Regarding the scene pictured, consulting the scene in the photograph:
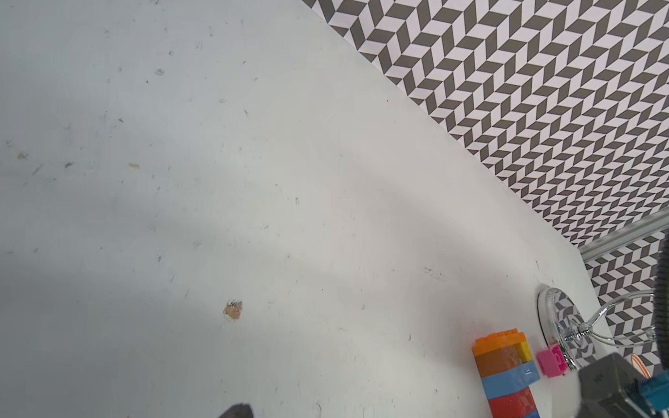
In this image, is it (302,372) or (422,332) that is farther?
(422,332)

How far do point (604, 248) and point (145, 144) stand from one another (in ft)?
3.173

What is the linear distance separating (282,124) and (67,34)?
0.137 meters

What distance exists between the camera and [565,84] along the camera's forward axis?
0.473 m

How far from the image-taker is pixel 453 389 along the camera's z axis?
27.5 cm

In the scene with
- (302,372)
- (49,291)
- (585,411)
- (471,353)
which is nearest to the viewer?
(585,411)

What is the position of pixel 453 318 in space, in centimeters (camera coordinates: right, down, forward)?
(12.6, 10.9, 32.2)

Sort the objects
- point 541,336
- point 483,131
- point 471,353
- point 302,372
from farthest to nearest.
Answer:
point 483,131 > point 541,336 > point 471,353 > point 302,372

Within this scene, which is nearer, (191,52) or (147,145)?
(147,145)

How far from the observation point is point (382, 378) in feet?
0.788

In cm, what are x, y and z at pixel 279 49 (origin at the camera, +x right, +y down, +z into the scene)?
(-5.1, -15.3, 36.2)

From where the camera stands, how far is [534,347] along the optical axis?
391mm

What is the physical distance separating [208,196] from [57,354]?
104 millimetres

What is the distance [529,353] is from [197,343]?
0.321 meters

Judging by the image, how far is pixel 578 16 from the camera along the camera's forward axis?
1.336ft

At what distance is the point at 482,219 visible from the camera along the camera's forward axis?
18.74 inches

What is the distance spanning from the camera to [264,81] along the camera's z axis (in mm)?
324

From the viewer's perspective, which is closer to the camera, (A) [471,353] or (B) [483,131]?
(A) [471,353]

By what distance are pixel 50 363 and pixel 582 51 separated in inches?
24.67

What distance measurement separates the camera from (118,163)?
0.706 feet

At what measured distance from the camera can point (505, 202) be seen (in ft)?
1.886

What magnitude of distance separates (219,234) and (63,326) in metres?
0.081

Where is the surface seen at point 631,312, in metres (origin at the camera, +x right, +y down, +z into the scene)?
(0.719, 0.233, 0.660)
